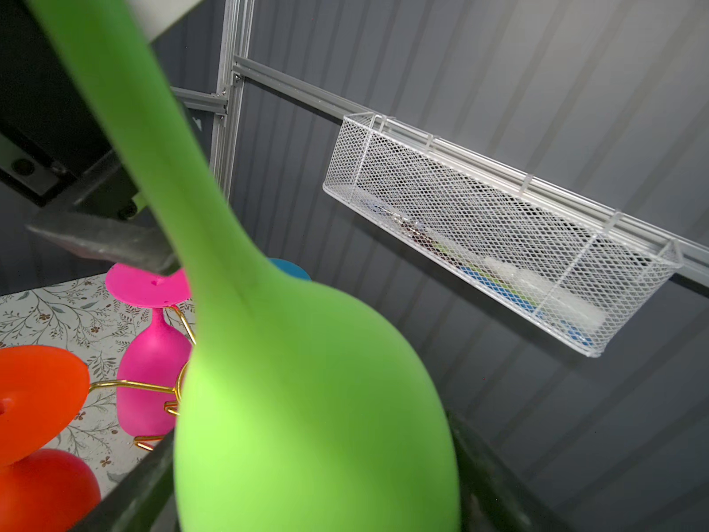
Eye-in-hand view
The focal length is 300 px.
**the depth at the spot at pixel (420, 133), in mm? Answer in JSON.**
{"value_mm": 465}

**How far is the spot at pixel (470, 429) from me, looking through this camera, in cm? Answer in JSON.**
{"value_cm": 8.1}

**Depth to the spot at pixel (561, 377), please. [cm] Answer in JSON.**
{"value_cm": 46.0}

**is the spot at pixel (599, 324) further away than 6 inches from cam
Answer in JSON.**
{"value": true}

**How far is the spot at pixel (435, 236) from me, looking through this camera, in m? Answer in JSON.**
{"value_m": 0.434}

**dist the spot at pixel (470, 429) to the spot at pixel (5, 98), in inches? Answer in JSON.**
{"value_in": 6.6}

